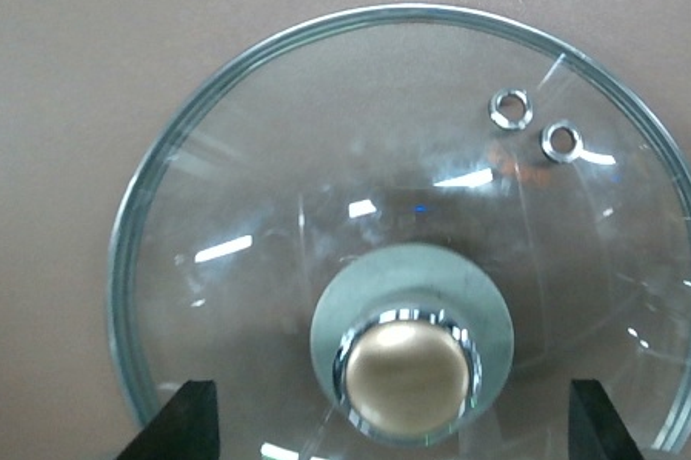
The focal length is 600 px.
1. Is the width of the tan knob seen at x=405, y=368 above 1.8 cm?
yes
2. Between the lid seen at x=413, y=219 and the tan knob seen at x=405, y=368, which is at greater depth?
the lid
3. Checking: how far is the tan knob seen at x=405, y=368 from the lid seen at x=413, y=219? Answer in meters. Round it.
around 0.07 m
